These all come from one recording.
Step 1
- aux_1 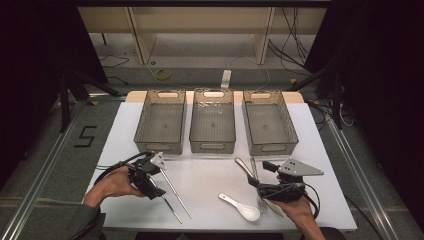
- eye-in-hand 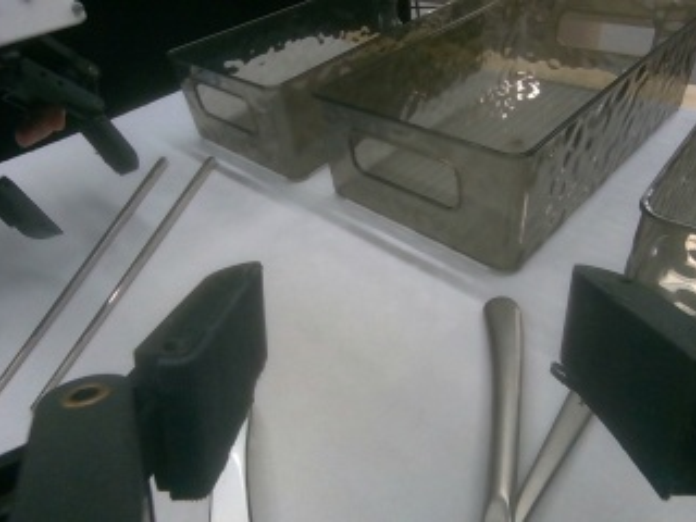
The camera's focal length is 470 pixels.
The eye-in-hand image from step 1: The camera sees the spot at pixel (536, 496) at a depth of 0.174 meters.
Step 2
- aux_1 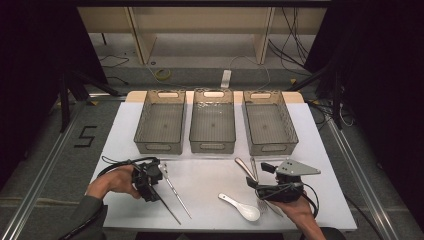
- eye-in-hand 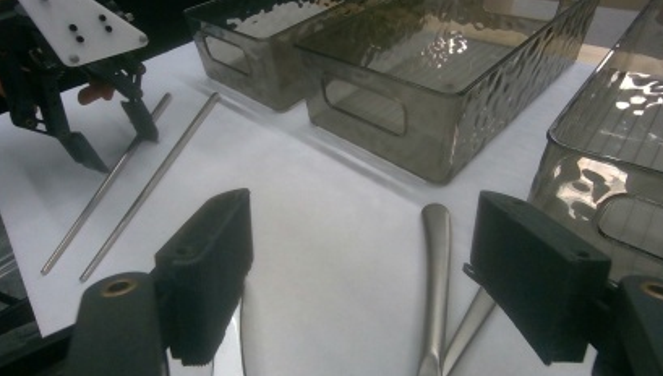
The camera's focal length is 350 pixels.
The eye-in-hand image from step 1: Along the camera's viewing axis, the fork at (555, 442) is 0.187 meters out.
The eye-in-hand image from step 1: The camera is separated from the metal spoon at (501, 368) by 0.215 meters.
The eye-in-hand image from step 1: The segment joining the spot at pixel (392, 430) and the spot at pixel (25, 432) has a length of 0.179 meters.
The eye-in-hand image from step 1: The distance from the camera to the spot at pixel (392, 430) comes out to 0.206 meters.
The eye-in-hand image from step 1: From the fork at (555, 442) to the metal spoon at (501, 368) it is 0.039 meters.
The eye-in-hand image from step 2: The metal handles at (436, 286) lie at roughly 0.202 meters from the camera.
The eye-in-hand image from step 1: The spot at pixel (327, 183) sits 0.361 meters from the camera.
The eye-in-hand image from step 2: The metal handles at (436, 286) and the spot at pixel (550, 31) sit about 0.217 meters from each other.
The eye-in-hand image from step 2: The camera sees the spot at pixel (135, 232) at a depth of 0.262 meters.
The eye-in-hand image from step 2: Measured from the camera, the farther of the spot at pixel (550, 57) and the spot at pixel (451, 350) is the spot at pixel (550, 57).
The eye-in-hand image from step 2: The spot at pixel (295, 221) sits 0.254 meters from the camera.
